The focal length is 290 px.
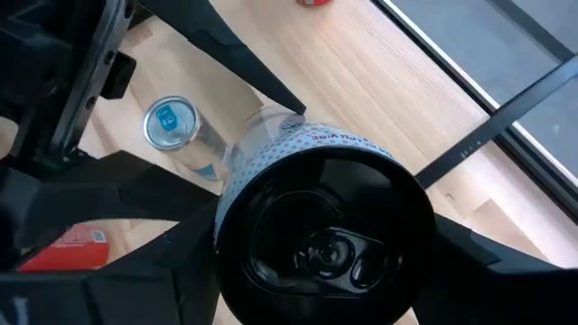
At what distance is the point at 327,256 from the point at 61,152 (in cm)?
11.5

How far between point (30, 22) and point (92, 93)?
3.0 cm

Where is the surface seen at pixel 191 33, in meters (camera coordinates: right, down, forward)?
(-0.035, -0.046, 0.106)

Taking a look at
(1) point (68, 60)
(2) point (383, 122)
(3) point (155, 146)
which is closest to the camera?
(1) point (68, 60)

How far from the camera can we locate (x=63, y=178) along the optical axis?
11.3 centimetres

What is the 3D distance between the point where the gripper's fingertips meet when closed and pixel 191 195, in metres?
0.059

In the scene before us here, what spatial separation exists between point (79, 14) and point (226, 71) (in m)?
0.336

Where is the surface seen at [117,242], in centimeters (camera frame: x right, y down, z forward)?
(-21.7, 10.6, 37.2)

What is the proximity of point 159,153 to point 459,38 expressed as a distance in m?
1.467

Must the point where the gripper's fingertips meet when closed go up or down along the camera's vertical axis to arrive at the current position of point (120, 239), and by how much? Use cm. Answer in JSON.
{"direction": "down", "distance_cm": 8.5}

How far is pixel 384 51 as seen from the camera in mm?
367

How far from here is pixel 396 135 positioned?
334 millimetres

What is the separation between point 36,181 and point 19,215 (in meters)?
0.015

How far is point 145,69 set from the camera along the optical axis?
448mm

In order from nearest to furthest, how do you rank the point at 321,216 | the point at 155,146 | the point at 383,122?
the point at 321,216
the point at 155,146
the point at 383,122

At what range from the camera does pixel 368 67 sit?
36.2cm

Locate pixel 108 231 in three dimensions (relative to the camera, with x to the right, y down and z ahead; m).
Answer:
(-0.225, 0.090, 0.366)

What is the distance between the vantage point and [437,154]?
1.058ft

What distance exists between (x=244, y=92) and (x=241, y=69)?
314 mm

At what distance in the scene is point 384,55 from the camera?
36.5 centimetres

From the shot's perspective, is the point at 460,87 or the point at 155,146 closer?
the point at 155,146

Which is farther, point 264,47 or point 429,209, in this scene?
point 264,47

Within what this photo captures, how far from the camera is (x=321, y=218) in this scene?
72 mm

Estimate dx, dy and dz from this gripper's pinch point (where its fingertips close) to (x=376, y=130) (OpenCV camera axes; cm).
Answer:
(9.2, -5.2, 22.9)

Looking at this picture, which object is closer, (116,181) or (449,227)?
(449,227)

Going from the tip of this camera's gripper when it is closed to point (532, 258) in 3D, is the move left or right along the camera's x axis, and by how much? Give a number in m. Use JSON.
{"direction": "right", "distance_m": 0.042}

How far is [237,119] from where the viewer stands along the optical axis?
0.408m
